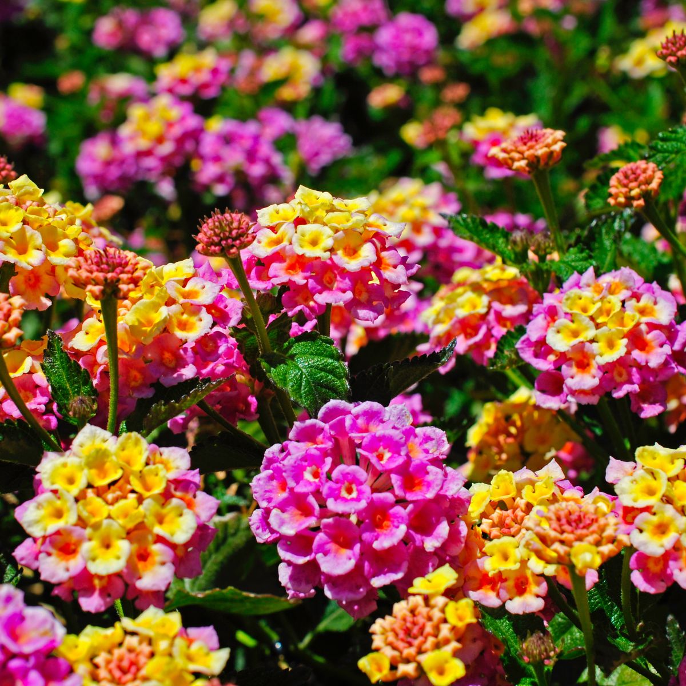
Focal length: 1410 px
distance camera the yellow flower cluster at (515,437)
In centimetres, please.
The depth of the yellow flower cluster at (515,437) is 31.5 centimetres.

